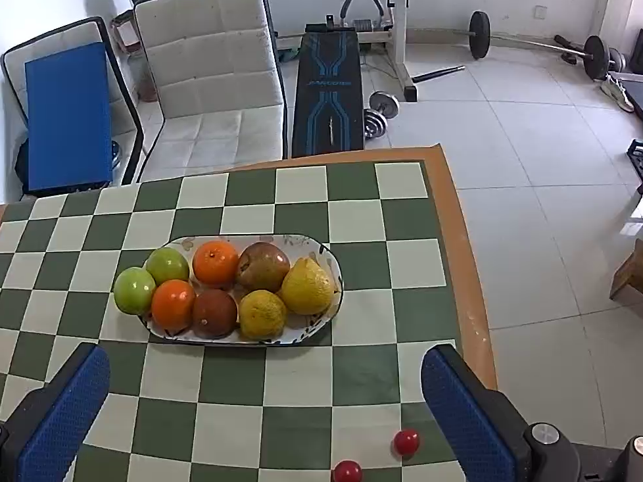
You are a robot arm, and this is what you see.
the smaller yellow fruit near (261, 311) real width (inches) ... 2
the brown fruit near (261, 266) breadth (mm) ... 62
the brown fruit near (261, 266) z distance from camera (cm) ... 48
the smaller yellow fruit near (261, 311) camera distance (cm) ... 45
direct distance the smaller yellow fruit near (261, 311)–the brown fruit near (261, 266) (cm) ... 6
